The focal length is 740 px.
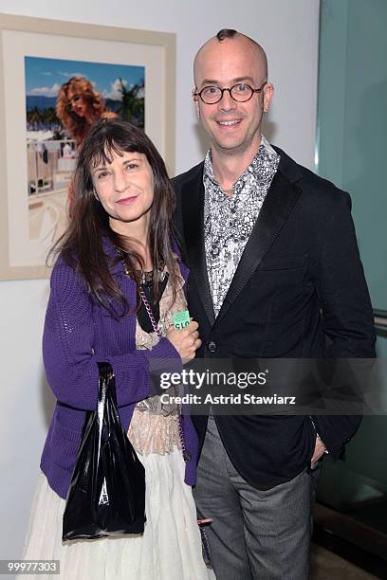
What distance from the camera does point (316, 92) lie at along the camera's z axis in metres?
3.51

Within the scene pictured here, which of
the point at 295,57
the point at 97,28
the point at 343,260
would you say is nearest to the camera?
the point at 343,260

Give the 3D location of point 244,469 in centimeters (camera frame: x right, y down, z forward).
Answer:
(14, 51, 211)

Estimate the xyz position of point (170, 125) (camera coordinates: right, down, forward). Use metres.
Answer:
(-0.10, -0.69, 3.09)

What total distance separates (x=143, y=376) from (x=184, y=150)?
1.54 metres

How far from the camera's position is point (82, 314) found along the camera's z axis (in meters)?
1.84

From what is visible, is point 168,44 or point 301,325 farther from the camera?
point 168,44

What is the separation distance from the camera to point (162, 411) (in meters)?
1.99

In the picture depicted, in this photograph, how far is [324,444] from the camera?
83.4 inches

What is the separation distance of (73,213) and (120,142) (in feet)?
0.79

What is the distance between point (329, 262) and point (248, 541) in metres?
0.88

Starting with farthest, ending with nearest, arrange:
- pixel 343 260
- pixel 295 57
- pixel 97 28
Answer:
pixel 295 57 > pixel 97 28 > pixel 343 260

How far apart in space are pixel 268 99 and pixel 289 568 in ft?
4.53

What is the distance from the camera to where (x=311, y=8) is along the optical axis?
3.42 meters

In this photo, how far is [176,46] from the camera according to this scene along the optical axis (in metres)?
3.07

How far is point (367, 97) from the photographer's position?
327 centimetres

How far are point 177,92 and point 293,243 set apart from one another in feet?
4.29

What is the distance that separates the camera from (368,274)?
332cm

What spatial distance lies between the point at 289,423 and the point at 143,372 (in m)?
0.50

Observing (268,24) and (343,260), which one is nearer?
(343,260)

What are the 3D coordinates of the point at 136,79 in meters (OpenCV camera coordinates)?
(-0.23, -0.85, 2.98)

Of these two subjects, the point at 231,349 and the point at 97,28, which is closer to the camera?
the point at 231,349

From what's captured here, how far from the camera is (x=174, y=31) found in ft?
10.0
